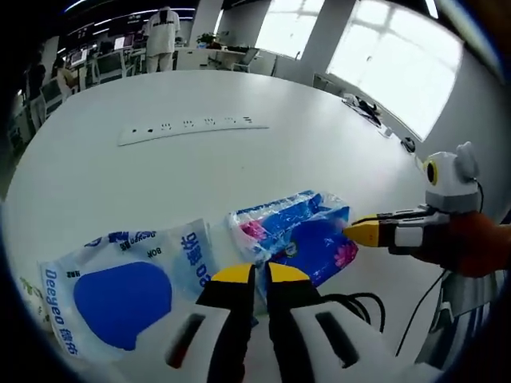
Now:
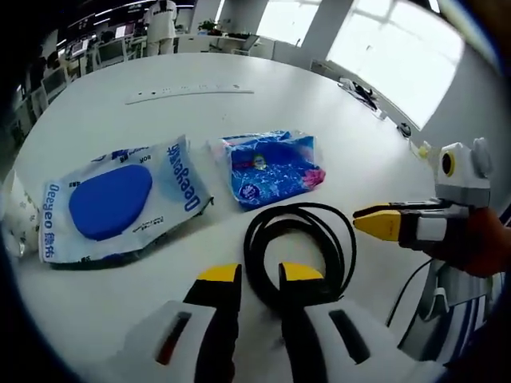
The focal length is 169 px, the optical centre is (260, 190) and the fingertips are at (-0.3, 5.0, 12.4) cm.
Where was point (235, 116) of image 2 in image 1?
[250, 160]
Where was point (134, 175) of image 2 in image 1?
[146, 275]
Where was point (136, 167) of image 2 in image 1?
[147, 265]
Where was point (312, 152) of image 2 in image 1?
[345, 223]
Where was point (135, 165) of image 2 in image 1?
[145, 263]
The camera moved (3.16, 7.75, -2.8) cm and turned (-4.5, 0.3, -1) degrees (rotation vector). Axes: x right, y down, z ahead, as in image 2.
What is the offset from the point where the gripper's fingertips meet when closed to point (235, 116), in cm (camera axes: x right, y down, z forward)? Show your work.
Match in image 1: (250, 160)
Lens distortion: too large to triangulate
Depth ≈ 26.5 cm
Right of the camera ≈ -4.3 cm
Down from the camera ≈ -12.6 cm
From the fingertips = (right, down, depth) - fingertips = (-4.3, -12.6, 26.5) - (-0.3, 5.0, 12.4) = (-4.0, -17.6, 14.1) cm
Would closing now pinch that exact spot? no
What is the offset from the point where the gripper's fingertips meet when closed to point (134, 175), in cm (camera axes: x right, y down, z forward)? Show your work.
Match in image 1: (146, 275)
Lens distortion: too large to triangulate
Depth ≈ 13.6 cm
Right of the camera ≈ -12.8 cm
Down from the camera ≈ -1.6 cm
From the fingertips = (right, down, depth) - fingertips = (-12.8, -1.6, 13.6) - (-0.3, 5.0, 12.4) = (-12.5, -6.6, 1.2) cm
Would closing now pinch that exact spot? no
